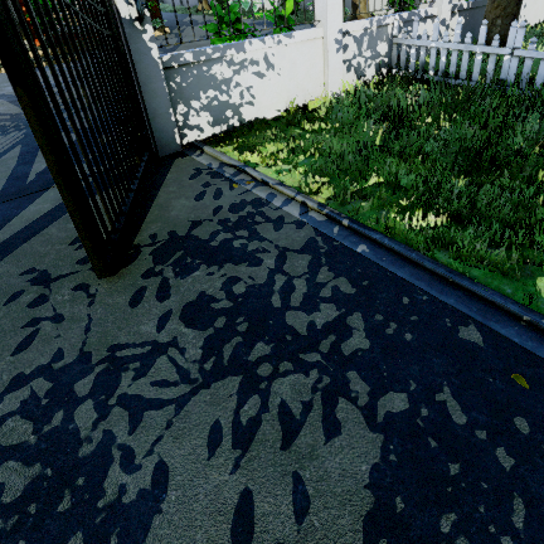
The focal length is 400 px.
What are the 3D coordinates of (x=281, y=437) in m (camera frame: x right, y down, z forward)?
(0.07, 0.89, 2.31)

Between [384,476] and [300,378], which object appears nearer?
[384,476]

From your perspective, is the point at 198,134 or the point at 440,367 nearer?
the point at 440,367

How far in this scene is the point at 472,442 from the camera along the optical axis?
7.01ft

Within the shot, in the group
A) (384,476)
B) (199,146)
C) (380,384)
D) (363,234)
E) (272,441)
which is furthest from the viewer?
(199,146)

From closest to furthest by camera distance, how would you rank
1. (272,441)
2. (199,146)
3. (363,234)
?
(272,441)
(363,234)
(199,146)

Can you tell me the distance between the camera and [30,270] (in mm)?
3846

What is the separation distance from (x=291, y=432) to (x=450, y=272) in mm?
1770

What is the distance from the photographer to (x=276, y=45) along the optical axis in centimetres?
606

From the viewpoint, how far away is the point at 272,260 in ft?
11.7

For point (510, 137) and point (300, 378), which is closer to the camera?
point (300, 378)

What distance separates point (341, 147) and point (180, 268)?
2755 millimetres

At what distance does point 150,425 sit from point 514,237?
3.19m

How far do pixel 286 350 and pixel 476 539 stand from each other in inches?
55.3

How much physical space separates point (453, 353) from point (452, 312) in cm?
39

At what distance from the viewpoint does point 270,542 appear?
195cm

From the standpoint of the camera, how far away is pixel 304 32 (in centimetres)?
620

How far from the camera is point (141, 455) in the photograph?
2350mm

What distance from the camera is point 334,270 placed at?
338 cm

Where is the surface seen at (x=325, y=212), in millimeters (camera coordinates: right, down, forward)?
(559, -624, 4048)

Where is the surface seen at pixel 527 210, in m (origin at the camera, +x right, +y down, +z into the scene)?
(2.49, -0.60, 3.66)

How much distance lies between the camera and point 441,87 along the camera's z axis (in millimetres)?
6504

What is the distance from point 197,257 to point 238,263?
412mm
